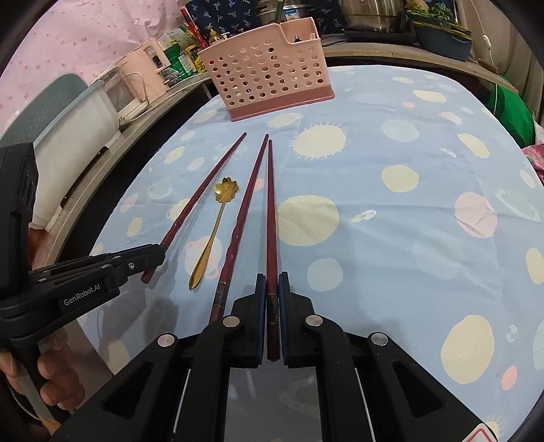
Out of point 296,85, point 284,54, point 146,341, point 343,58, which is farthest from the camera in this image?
point 343,58

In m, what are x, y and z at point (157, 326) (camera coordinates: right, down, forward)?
(-0.102, 0.086, 0.151)

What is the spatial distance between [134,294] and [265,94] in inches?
13.08

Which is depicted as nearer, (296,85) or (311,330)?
(311,330)

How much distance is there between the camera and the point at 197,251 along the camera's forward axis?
18.4cm

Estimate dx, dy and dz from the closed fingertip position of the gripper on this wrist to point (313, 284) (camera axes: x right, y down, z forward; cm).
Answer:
(2.5, 0.0, 0.5)

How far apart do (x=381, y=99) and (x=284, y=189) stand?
222 millimetres

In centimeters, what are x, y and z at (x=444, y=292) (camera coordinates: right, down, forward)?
(11.0, 4.1, 9.8)

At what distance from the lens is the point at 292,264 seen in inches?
5.82

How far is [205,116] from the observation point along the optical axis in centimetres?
40.9

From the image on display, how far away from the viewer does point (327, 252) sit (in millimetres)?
144

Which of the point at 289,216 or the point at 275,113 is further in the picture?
the point at 275,113

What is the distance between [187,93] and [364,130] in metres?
0.52

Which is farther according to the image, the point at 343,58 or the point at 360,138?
the point at 343,58

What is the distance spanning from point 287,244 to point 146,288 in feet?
0.49

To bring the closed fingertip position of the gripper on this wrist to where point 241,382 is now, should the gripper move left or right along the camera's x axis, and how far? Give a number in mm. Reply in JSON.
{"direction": "left", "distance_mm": 22}

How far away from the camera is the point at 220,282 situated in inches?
6.03

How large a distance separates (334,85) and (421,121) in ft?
0.64

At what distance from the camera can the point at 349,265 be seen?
5.27 inches

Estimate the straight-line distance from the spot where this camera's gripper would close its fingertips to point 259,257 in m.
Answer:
0.04

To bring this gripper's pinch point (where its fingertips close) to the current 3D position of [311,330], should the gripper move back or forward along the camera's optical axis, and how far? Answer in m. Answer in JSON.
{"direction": "back", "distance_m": 0.058}

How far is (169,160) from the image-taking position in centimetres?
32.4

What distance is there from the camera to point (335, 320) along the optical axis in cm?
11.6

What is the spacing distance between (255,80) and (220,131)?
0.10 metres

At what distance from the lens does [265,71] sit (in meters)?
0.25

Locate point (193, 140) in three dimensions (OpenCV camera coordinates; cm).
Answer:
(-14.3, -15.9, 33.8)

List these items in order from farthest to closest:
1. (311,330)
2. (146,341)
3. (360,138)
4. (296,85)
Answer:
1. (296,85)
2. (360,138)
3. (146,341)
4. (311,330)
